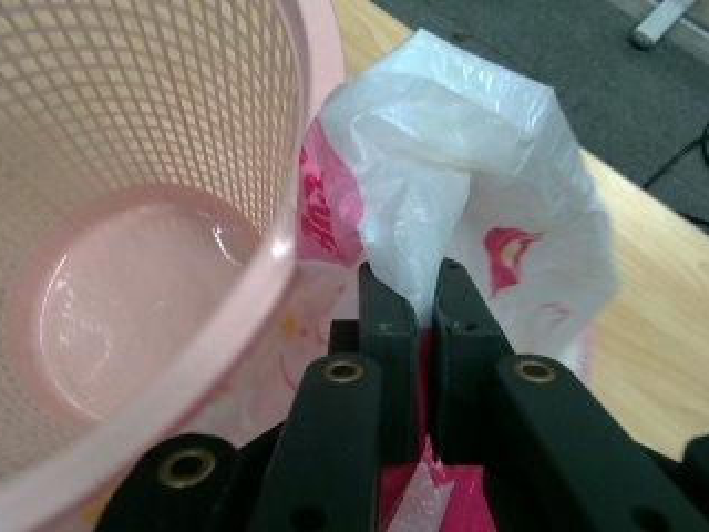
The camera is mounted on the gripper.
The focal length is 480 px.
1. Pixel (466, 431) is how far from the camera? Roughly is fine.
roughly 3 in
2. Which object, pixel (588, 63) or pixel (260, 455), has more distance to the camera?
pixel (588, 63)
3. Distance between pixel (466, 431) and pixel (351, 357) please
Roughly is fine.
roughly 1 in
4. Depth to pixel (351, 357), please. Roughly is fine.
roughly 3 in
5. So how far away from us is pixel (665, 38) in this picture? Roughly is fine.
roughly 52 in
